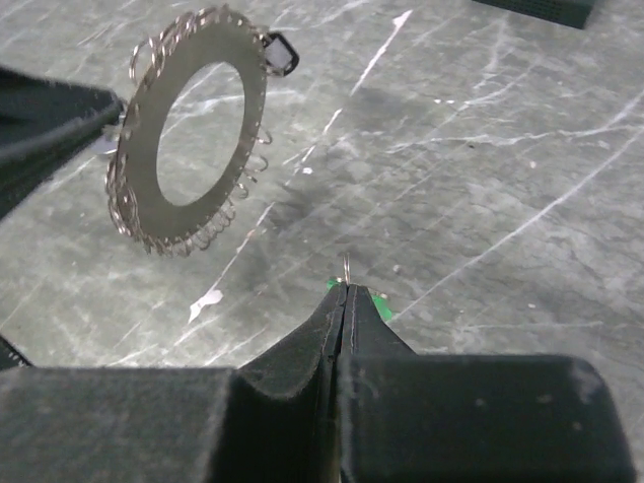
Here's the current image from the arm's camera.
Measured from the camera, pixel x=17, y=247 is 42.0 cm away.
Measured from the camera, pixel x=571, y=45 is 33.9 cm away.
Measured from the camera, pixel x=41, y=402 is 3.4 cm away.
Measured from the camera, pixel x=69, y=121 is 16.7 cm away.
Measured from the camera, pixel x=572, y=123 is 32.1 cm away.
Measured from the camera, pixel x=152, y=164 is 22.2 cm away.
